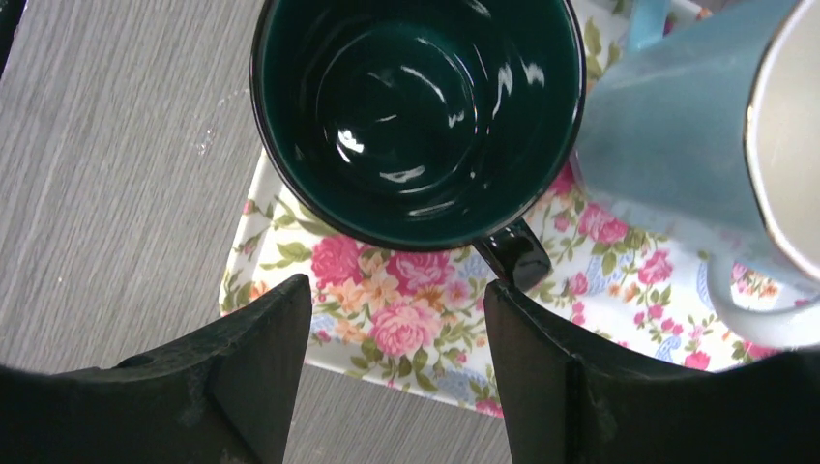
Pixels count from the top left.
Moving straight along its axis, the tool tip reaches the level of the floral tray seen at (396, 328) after 2 cm.
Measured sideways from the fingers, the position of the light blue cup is 8 cm to the right.
